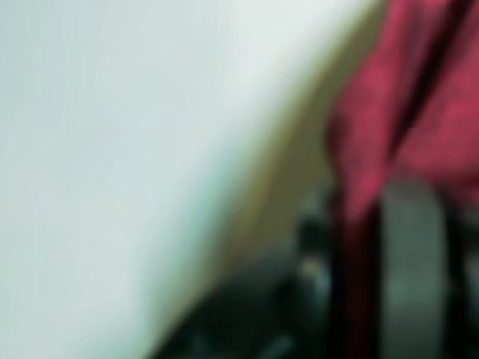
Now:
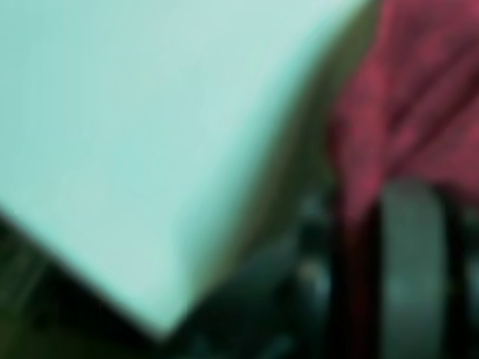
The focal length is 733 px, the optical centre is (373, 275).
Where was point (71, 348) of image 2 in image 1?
out of view
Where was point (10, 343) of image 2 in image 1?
out of view
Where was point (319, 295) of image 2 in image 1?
on the gripper
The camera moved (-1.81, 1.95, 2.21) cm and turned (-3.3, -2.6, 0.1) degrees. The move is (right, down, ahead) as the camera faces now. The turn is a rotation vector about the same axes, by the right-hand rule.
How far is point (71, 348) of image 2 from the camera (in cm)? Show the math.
Same point in image 1: out of view, so can't triangulate
Depth by eye ≈ 100.2 cm
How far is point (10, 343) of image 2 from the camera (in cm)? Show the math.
Same point in image 1: out of view, so can't triangulate
Depth by eye ≈ 101.7 cm
